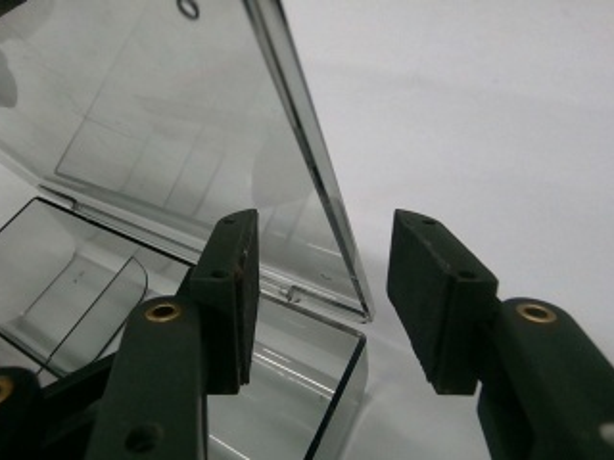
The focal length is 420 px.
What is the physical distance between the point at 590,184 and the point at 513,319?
17.9 centimetres

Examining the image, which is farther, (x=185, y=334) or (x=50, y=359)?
(x=50, y=359)

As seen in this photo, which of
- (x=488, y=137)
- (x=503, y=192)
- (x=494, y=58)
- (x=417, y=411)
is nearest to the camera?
(x=417, y=411)

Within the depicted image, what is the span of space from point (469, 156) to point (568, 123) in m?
0.058

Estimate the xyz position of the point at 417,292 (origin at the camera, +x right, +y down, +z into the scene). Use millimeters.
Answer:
(22, 13, 85)

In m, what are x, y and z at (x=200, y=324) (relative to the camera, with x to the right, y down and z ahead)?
(-0.018, 0.016, 0.070)

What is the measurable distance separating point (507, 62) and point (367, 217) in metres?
0.151

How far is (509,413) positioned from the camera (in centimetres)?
6.1

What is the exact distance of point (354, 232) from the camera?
0.702ft

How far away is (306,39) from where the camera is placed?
32.8 centimetres

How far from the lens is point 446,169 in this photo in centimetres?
22.9

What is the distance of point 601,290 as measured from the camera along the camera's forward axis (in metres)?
0.177

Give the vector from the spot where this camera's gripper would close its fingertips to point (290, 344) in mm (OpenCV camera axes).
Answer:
(-12, 44, 71)

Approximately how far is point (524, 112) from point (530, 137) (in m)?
0.021

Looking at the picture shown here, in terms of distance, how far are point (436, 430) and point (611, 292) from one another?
94 millimetres

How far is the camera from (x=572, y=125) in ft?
0.762

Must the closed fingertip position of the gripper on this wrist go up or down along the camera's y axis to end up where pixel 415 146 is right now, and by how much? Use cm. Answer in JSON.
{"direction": "up", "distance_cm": 5.4}

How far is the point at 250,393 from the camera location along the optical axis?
0.174 metres

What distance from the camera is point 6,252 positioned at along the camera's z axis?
0.200 m

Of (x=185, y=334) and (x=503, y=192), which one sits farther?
(x=503, y=192)

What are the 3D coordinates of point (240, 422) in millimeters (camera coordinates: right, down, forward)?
(-27, 78, 168)

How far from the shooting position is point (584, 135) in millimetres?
227

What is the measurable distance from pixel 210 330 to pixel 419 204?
0.543ft

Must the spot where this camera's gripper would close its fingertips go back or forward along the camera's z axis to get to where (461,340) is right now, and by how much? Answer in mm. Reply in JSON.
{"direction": "back", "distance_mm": 39}

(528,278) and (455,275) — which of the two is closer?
(455,275)

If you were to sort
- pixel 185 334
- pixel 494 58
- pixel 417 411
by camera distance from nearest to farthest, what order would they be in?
1. pixel 185 334
2. pixel 417 411
3. pixel 494 58

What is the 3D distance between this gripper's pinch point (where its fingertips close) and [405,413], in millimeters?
87
